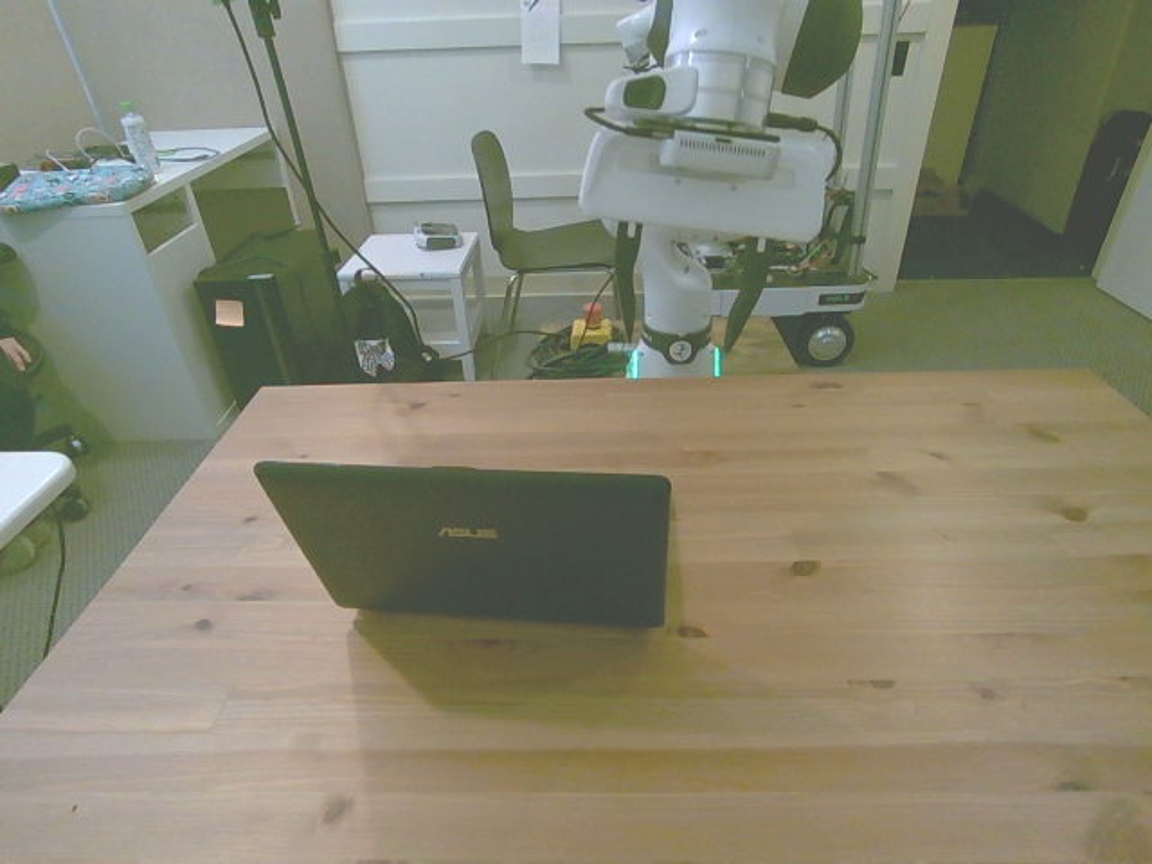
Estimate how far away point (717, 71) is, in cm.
52.3
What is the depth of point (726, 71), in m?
0.52
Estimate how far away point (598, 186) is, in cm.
57.1
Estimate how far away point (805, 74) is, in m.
0.61
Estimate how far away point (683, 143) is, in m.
0.56
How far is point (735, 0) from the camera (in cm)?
51.0
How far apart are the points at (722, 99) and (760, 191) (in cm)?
8.0
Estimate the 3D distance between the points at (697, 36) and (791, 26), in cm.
11.6
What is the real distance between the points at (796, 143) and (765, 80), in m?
0.06
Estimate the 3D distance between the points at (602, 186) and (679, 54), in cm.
11.1
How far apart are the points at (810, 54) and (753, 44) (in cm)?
10.7
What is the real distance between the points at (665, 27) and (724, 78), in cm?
9.4
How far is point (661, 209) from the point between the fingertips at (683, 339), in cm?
11.4
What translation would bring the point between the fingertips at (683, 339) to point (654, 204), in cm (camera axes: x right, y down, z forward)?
-3.1, -10.3, -5.0
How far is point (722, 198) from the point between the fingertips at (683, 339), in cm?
12.2
